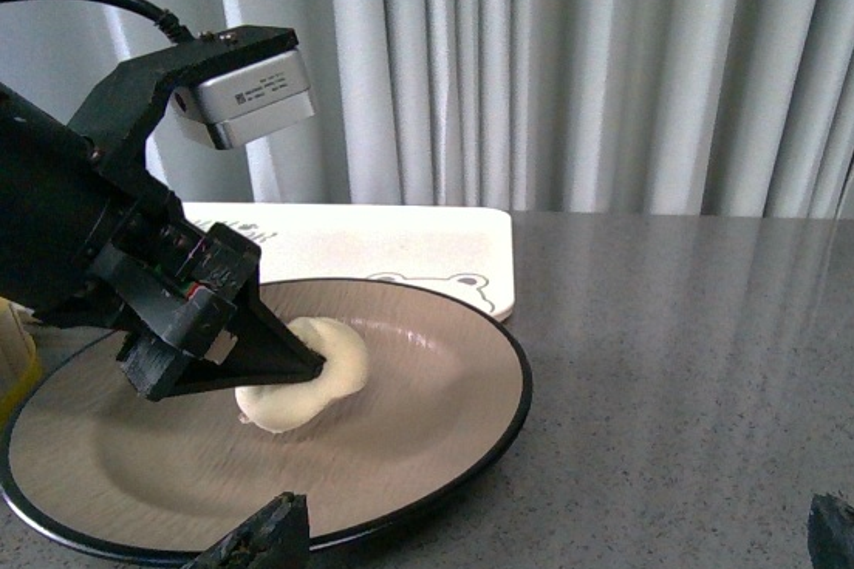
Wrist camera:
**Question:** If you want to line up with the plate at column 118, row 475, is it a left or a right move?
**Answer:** Left, as far as I can tell.

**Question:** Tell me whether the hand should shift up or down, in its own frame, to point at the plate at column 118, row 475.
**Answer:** It's down in the gripper's frame.

